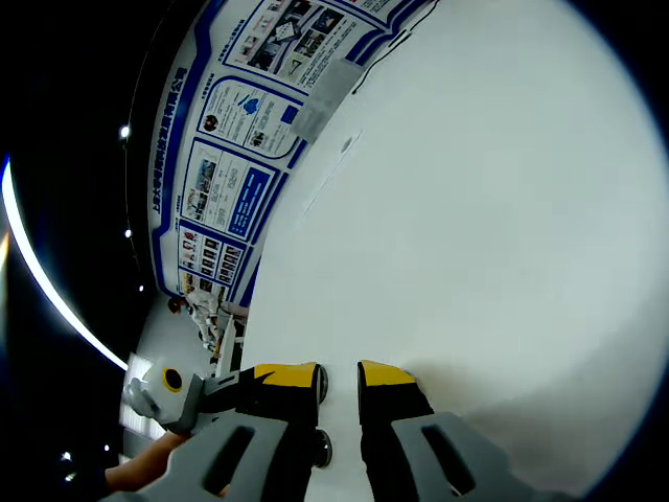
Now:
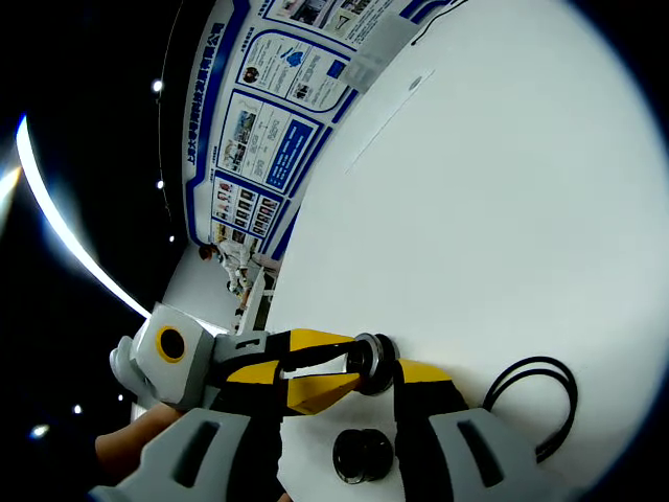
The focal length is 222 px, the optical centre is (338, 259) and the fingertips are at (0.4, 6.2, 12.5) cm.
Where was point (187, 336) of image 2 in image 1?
[183, 373]
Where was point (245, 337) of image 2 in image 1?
[224, 376]
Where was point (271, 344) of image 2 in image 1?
[240, 377]
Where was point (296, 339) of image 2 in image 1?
[256, 371]
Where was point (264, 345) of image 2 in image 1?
[238, 379]
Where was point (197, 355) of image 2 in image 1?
[191, 386]
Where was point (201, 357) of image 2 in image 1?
[194, 388]
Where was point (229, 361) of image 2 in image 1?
[214, 394]
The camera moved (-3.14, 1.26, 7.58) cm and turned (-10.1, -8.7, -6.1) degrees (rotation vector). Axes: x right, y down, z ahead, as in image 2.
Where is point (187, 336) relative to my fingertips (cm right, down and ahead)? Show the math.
In image 1: (183, 373)
Lens distortion: too large to triangulate
Estimated depth ≈ 13.2 cm
Right of the camera ≈ -11.5 cm
Down from the camera ≈ 5.8 cm
From the fingertips = (right, down, depth) − fingertips = (-11.5, 5.8, 13.2) − (0.4, 6.2, 12.5) = (-11.9, -0.4, 0.7) cm
Between the fingers? no
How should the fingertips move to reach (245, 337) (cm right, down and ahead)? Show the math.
In image 1: (224, 376)
Lens distortion: too large to triangulate
Estimated depth ≈ 17.1 cm
Right of the camera ≈ -8.1 cm
Down from the camera ≈ 6.7 cm
From the fingertips = (right, down, depth) − fingertips = (-8.1, 6.7, 17.1) − (0.4, 6.2, 12.5) = (-8.5, 0.5, 4.6) cm
Between the fingers? no
